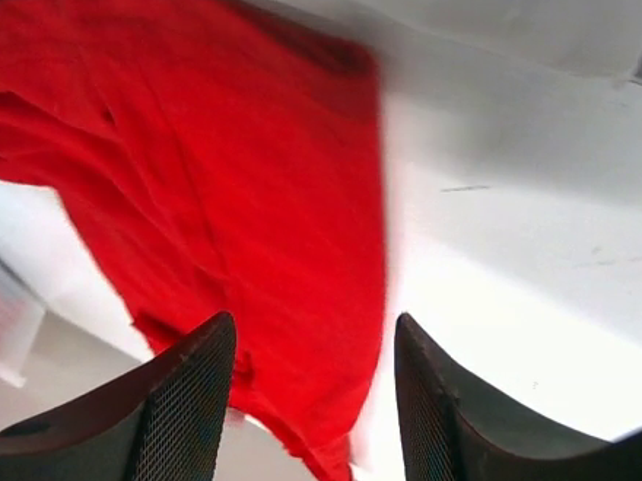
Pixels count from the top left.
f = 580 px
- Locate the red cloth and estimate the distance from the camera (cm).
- (232, 182), 21.3 centimetres
